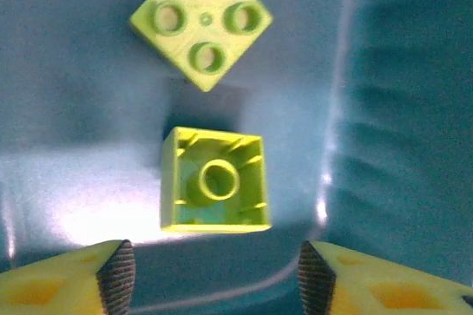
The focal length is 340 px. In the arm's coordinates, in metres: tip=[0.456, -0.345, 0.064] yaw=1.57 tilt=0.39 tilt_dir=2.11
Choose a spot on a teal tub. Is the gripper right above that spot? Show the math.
Teal tub: at (38, 100)
Going straight down, the gripper lands at: (194, 218)
Offset right in the picture: about -0.045 m
Offset up in the picture: about 0.039 m
Picture right, in the arm's axes = (cos(yaw), sin(yaw)) = (cos(1.57), sin(1.57)) = (0.001, 1.000)
Picture up, in the arm's axes = (-sin(yaw), cos(yaw)) = (-1.000, 0.001)
Move = offset right * picture right + offset up * picture up = -0.045 * (0.001, 1.000) + 0.039 * (-1.000, 0.001) = (-0.039, -0.045) m
Target = tip + move = (0.456, -0.345) + (-0.039, -0.045) = (0.417, -0.390) m
Length of the move = sqrt((-0.039)^2 + (-0.045)^2) = 0.060 m
Lined up (within 0.02 m)? 0.060 >= 0.02, so no
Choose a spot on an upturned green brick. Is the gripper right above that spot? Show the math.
Upturned green brick: at (214, 179)
Going straight down, the gripper lands at: (194, 218)
Offset right in the picture: about 0.010 m
Offset up in the picture: about 0.010 m
Picture right, in the arm's axes = (cos(yaw), sin(yaw)) = (cos(1.57), sin(1.57)) = (0.001, 1.000)
Picture up, in the arm's axes = (-sin(yaw), cos(yaw)) = (-1.000, 0.001)
Move = offset right * picture right + offset up * picture up = 0.010 * (0.001, 1.000) + 0.010 * (-1.000, 0.001) = (-0.010, 0.010) m
Target = tip + move = (0.456, -0.345) + (-0.010, 0.010) = (0.446, -0.335) m
Length of the move = sqrt((-0.010)^2 + 0.010^2) = 0.014 m
Lined up (within 0.02 m)? 0.014 < 0.02, so yes
